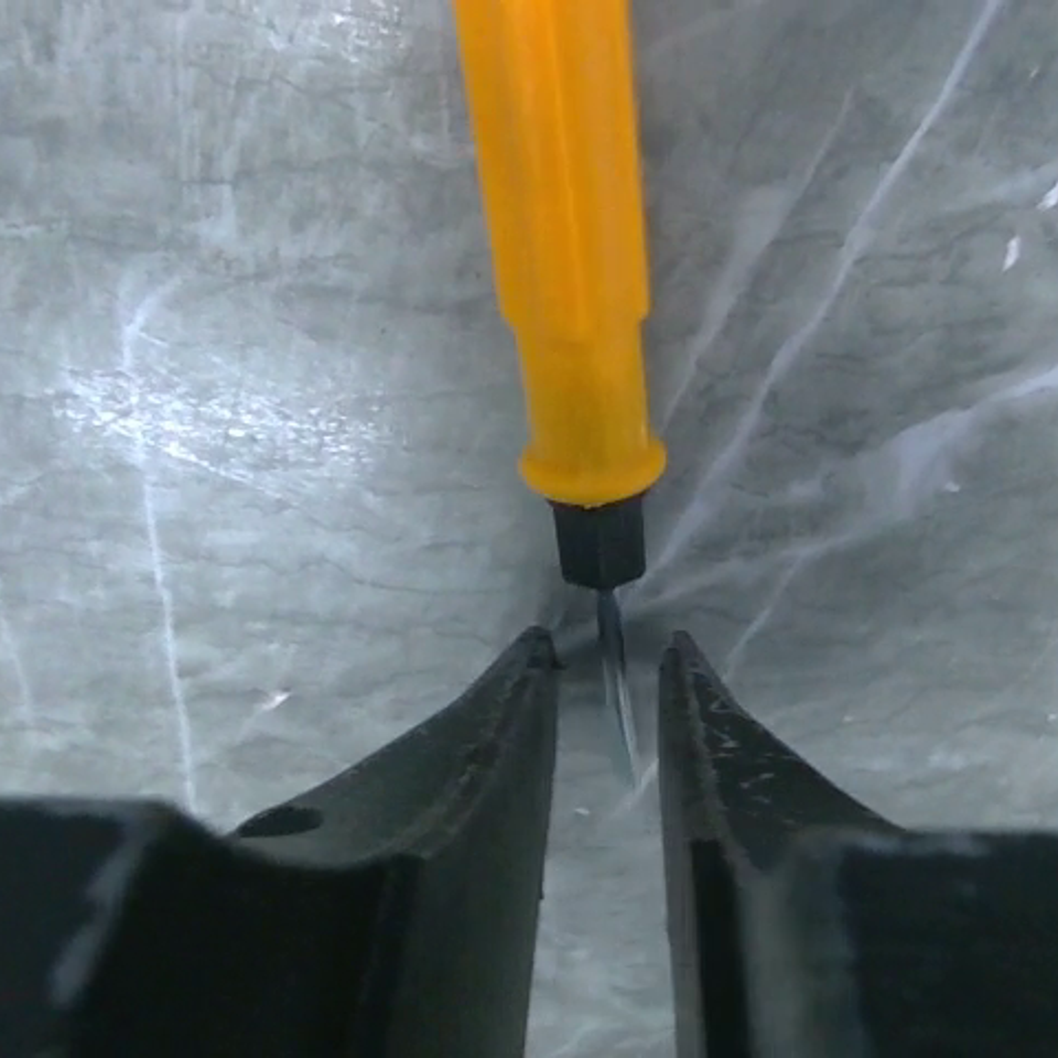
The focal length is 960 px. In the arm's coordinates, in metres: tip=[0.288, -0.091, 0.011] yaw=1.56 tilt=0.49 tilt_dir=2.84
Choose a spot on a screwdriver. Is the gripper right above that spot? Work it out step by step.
Screwdriver: at (549, 89)
Where the gripper would land: (607, 639)
Error right in the image ≈ -0.008 m
Error up in the image ≈ 0.079 m
Image right, in the arm's axes = (cos(yaw), sin(yaw)) = (cos(1.56), sin(1.56)) = (0.011, 1.000)
Image up, in the arm's axes = (-sin(yaw), cos(yaw)) = (-1.000, 0.011)
Move = error right × image right + error up × image up = -0.008 × (0.011, 1.000) + 0.079 × (-1.000, 0.011) = (-0.079, -0.007) m
Goal = tip + move = (0.288, -0.091) + (-0.079, -0.007) = (0.209, -0.098) m
Distance to move = √((-0.079)² + (-0.007)²) = 0.079 m
Lined up (within 0.02 m)? 0.079 ≥ 0.02, so no
